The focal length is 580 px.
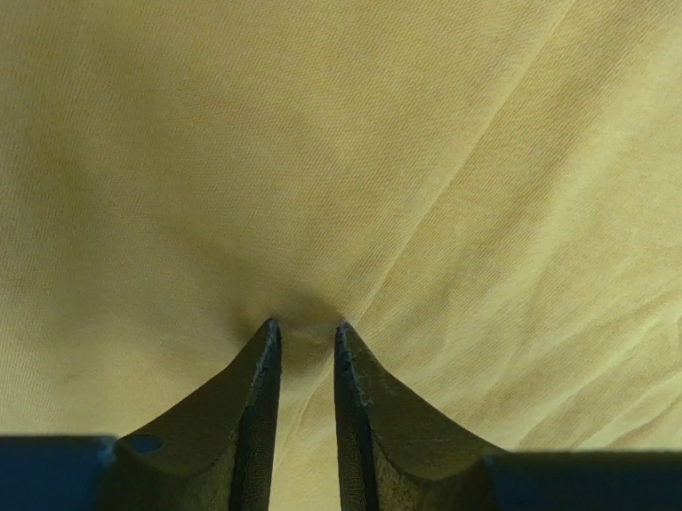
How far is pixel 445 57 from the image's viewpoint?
0.376ft

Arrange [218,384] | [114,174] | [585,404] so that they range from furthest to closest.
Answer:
[585,404], [114,174], [218,384]

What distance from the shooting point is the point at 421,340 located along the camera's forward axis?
15.8 cm

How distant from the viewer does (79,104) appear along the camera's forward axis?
11.0 cm

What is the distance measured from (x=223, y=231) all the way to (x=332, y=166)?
2.9cm

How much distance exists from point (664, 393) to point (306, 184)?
138 millimetres

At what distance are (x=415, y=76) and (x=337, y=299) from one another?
5.8 cm

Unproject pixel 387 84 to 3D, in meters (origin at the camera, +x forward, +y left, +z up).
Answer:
(0.116, -0.009, 0.034)

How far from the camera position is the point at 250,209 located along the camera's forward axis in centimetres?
12.8

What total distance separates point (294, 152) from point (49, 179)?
0.170 ft

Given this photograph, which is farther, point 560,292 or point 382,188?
point 560,292

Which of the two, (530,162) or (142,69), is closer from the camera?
(142,69)

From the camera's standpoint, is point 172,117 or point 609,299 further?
point 609,299

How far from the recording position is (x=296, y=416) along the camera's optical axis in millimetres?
171

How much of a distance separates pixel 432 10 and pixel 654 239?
84 mm

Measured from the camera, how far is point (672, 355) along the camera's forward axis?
0.573 ft

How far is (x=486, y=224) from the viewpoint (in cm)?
13.9

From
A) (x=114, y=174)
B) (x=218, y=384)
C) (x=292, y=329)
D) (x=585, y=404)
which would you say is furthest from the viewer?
(x=585, y=404)

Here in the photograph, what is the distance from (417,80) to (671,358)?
0.121m

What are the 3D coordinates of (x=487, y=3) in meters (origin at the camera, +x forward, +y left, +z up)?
(0.109, -0.027, 0.047)

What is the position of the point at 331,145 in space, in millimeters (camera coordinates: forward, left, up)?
(122, 2, 23)

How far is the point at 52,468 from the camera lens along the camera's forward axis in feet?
0.103

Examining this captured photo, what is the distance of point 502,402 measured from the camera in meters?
0.177
